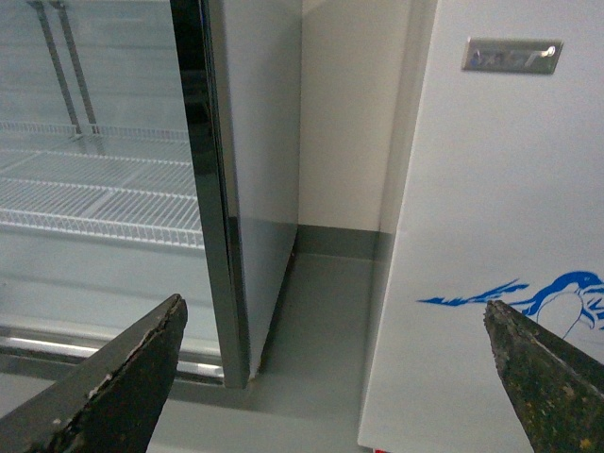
- How far is the fridge @ (494, 207) beyond where the jaws currently end, along the gripper axis (centimeters)? Return JSON.
- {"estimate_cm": 24.1}
- Where does the fridge @ (494, 207) sit laterally compared with the fingertips (centimeters)? Return JSON. Count right as positive.
- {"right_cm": 17.4}
